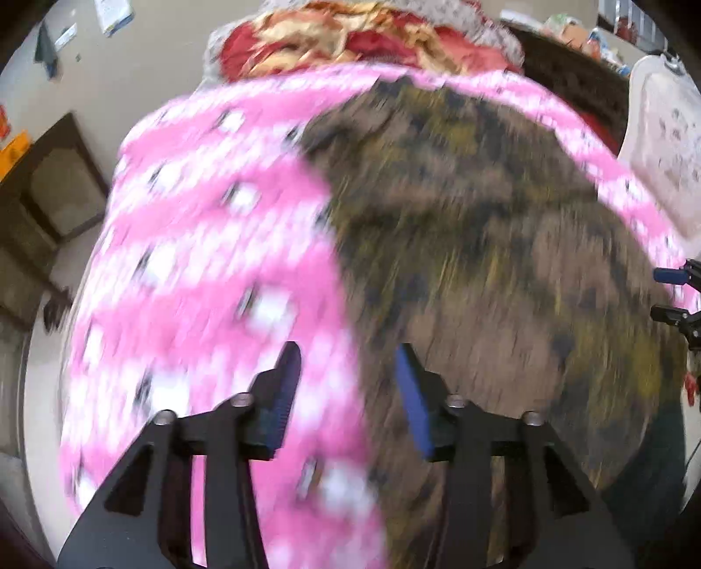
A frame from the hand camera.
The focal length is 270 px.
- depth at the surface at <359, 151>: 27.6 cm
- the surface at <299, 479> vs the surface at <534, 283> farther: the surface at <534, 283>
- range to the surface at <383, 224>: 22.0 cm
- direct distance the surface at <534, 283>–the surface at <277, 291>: 21.9 cm
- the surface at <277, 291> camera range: 20.7 cm
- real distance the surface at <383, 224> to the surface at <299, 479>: 19.8 cm
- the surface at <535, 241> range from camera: 21.6 cm
